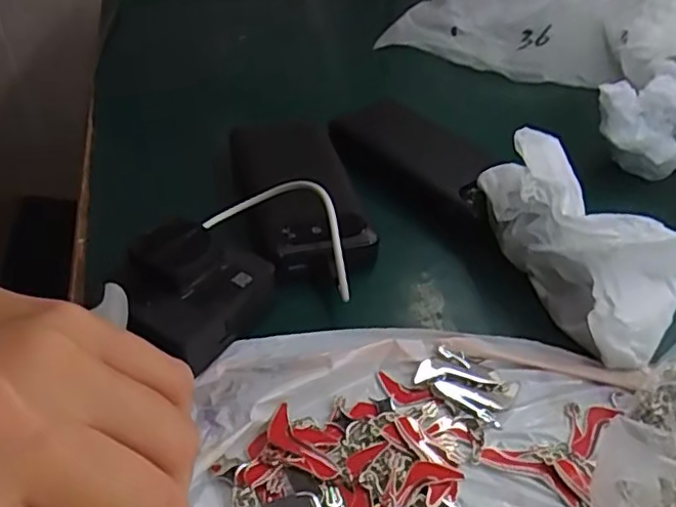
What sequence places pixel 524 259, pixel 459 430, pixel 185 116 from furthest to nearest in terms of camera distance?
pixel 185 116 → pixel 524 259 → pixel 459 430

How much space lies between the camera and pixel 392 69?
687 mm

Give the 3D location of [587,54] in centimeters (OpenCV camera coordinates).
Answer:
(23.9, -19.1, 63.0)

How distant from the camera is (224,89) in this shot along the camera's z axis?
854 mm

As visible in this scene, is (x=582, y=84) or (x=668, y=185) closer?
(x=668, y=185)

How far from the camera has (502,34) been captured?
63.7cm

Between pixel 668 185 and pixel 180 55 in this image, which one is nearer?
pixel 668 185

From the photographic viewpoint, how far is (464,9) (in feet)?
2.21

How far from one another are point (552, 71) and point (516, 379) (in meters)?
0.36

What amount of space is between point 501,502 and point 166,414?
0.19 m

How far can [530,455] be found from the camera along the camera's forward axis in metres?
0.31

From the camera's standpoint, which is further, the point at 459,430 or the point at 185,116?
the point at 185,116

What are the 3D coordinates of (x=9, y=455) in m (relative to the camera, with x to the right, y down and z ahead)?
(-0.063, 0.039, 0.120)

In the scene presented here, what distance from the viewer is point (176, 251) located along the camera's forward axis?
34.6 cm

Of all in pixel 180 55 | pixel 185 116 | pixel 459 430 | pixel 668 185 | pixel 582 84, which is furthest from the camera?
pixel 185 116

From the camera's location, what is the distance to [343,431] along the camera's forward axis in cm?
31.2

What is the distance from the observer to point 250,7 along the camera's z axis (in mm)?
801

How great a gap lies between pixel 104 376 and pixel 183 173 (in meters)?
0.87

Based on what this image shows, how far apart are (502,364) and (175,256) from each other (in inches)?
7.41

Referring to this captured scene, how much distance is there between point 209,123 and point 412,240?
0.49 metres

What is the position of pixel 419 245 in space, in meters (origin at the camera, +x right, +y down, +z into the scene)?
(0.065, -0.006, 0.515)

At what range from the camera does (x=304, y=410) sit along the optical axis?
32.5cm

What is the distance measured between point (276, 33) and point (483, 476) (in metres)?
0.66
